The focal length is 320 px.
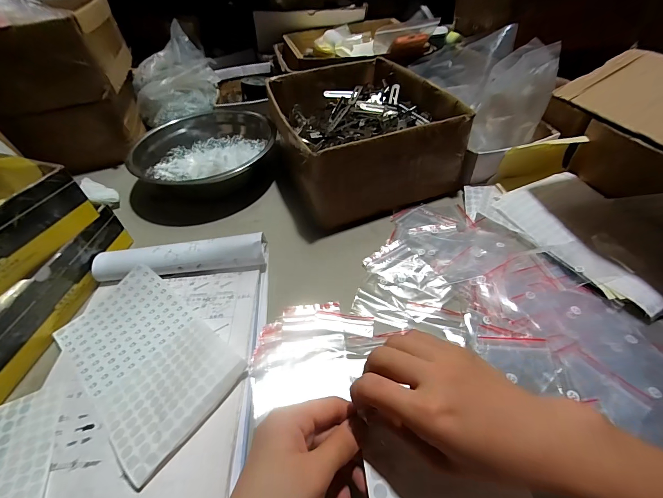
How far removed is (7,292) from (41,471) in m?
0.18

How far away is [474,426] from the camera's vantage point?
19.7cm

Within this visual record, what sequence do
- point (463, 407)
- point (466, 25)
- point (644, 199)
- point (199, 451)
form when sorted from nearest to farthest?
point (463, 407)
point (199, 451)
point (644, 199)
point (466, 25)

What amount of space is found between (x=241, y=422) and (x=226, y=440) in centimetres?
1.9

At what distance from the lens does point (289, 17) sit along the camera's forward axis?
762 mm

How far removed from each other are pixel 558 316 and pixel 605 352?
4.9 centimetres

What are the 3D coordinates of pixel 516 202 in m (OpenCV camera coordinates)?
(0.270, -0.068, 0.470)

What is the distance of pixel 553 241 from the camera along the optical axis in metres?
0.43

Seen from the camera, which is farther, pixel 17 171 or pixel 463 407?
pixel 17 171

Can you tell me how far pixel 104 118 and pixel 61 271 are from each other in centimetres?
38.1

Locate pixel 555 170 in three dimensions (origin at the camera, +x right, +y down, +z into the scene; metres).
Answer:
(0.373, -0.131, 0.538)

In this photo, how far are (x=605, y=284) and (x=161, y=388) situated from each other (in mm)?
498

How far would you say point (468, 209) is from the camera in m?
0.49

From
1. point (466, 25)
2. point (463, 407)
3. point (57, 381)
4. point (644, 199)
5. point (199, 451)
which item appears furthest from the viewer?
point (466, 25)

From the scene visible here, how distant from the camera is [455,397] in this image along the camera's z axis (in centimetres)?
20.3

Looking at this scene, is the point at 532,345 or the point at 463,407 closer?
the point at 463,407

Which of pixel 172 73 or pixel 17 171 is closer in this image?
pixel 17 171

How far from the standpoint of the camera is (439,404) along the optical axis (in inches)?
7.95

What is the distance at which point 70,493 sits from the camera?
269mm

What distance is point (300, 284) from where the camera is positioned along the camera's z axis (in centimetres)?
42.1

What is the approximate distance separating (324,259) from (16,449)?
1.171 feet

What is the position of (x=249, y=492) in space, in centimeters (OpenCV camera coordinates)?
(-5.3, 15.8, 21.0)

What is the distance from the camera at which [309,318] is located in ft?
1.22
